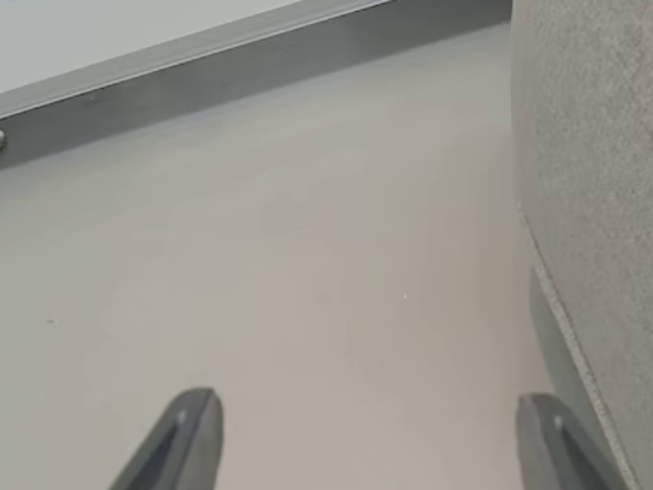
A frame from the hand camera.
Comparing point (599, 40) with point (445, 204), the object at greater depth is point (445, 204).
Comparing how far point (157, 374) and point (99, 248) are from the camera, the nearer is point (157, 374).
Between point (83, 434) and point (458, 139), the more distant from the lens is point (458, 139).
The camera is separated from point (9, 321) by 55.2 cm.
